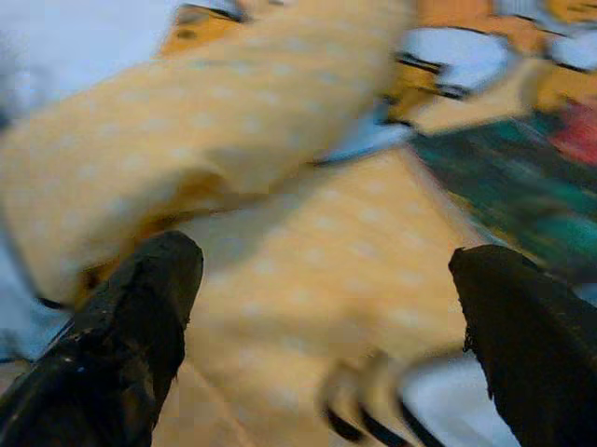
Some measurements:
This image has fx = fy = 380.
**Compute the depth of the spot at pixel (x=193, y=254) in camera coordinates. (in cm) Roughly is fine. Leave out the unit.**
10

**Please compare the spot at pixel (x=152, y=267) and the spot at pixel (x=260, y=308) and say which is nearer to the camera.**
spot at pixel (x=152, y=267)

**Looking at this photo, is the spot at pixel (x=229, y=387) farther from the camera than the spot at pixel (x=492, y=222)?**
No

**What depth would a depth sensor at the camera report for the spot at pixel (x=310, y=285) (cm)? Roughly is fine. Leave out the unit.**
18

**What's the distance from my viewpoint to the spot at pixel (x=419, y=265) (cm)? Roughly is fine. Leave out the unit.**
18

